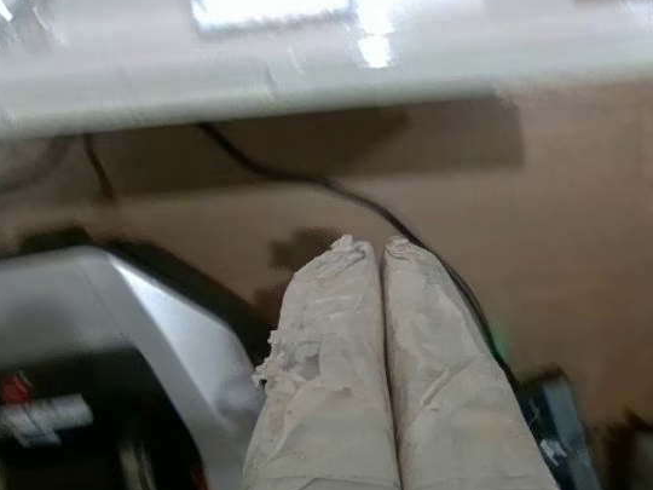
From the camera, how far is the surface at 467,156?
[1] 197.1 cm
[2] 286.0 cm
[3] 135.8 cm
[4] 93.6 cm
[4]
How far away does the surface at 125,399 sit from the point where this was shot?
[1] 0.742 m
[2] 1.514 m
[1]
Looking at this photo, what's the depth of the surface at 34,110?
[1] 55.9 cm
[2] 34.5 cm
[2]
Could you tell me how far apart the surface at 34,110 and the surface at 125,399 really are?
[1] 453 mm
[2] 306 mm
[1]
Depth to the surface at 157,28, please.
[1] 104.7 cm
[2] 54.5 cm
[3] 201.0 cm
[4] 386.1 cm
[2]
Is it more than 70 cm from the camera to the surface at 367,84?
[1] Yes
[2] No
[2]
